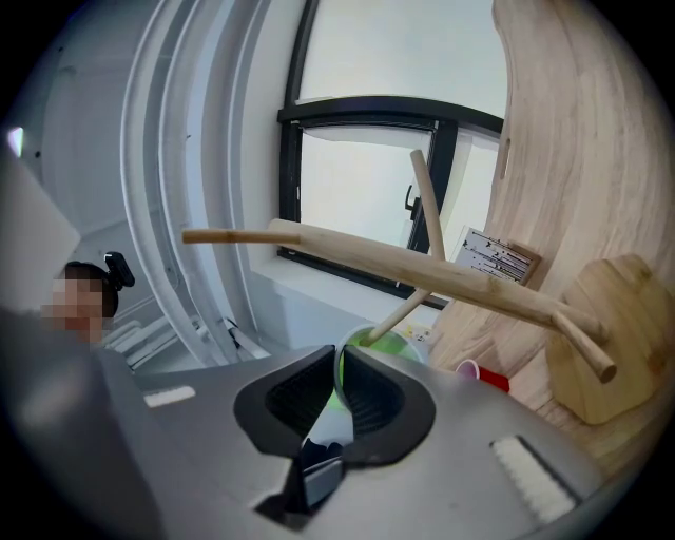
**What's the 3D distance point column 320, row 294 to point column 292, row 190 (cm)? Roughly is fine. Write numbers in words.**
Sixty-five centimetres

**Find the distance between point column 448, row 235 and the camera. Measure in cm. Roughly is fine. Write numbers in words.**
Seventy centimetres

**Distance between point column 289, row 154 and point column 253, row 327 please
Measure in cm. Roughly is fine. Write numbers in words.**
One hundred forty-seven centimetres

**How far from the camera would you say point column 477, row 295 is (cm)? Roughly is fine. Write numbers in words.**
Seven centimetres

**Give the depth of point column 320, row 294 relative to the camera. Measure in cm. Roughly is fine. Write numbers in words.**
Eighty-one centimetres

